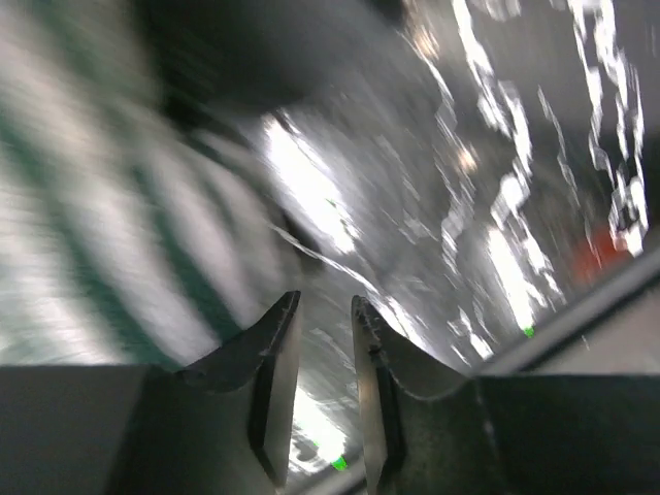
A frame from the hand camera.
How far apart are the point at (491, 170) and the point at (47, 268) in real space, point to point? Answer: 6.9 inches
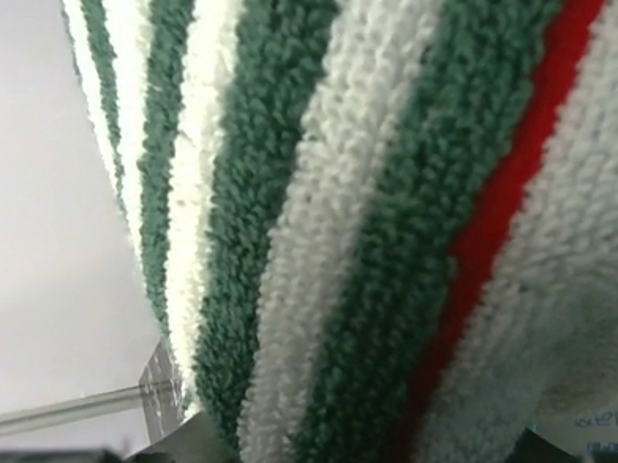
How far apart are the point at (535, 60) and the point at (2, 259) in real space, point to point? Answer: 22.1 inches
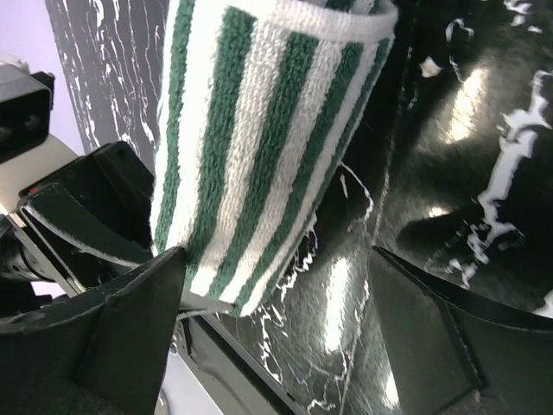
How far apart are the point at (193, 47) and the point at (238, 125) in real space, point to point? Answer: 1.0 inches
